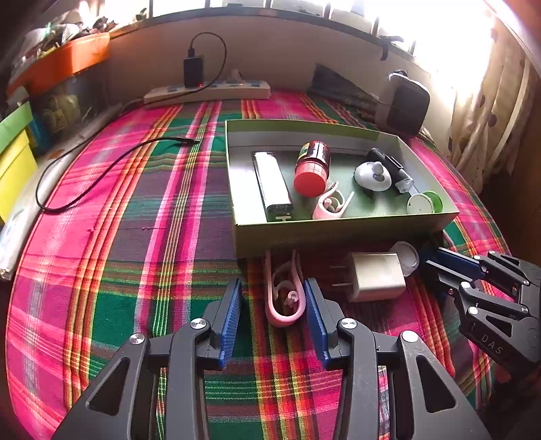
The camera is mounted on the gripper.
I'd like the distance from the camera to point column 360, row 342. approx. 6.3 cm
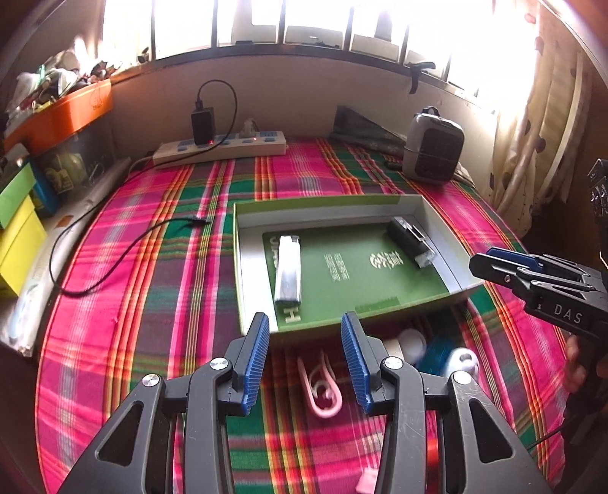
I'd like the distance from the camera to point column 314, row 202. approx. 25.3 cm
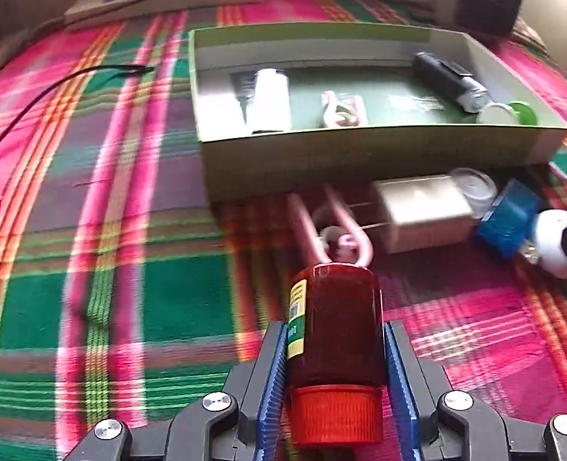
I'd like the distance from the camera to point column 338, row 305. approx. 10.4 cm
